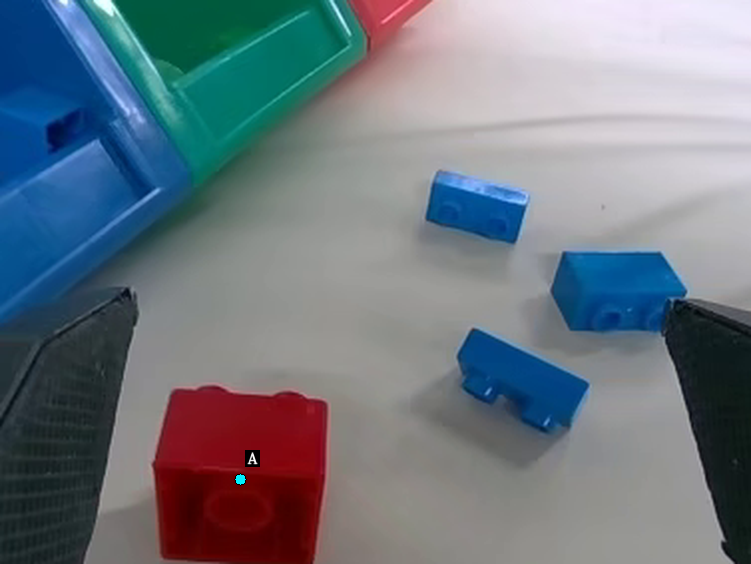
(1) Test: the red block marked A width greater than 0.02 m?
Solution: yes
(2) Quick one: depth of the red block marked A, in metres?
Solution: 0.142
